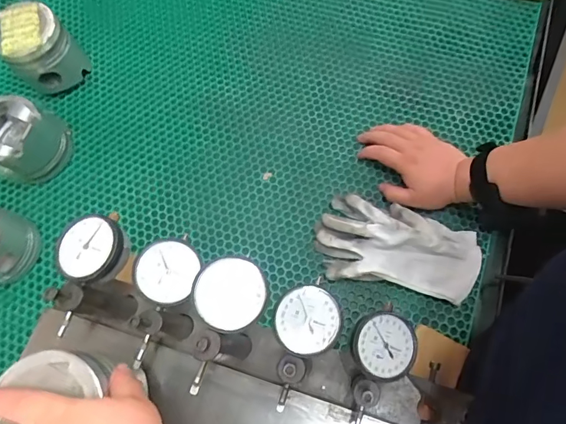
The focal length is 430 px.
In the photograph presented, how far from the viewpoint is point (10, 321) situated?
58.6cm

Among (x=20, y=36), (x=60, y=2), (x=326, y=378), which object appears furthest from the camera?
(x=60, y=2)

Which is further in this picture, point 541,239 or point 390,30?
point 390,30

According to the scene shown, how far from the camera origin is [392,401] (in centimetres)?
38.3

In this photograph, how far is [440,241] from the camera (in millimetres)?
541

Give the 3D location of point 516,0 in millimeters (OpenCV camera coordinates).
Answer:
(439, -398, 784)

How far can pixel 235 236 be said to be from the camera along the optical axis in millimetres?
593

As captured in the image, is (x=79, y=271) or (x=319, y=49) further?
(x=319, y=49)

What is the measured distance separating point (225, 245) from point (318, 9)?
0.468 m

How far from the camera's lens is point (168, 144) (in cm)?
66.1

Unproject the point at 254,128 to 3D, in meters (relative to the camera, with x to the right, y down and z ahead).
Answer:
(-0.041, -0.127, 0.658)

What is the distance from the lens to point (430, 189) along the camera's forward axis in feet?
1.796

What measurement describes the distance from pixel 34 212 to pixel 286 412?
0.474 meters

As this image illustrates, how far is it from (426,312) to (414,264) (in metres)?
0.062

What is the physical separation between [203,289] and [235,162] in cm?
34.8

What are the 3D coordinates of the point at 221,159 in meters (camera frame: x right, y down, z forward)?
(-0.089, -0.077, 0.644)

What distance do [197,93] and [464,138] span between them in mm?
418

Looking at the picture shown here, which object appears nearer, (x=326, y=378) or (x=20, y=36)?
(x=326, y=378)

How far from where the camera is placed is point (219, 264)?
318 millimetres

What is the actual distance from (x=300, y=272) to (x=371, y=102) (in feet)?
0.981

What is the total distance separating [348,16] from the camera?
774 millimetres

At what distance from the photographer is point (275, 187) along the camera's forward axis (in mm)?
616

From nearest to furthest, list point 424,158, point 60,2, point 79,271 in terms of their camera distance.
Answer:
point 79,271
point 424,158
point 60,2
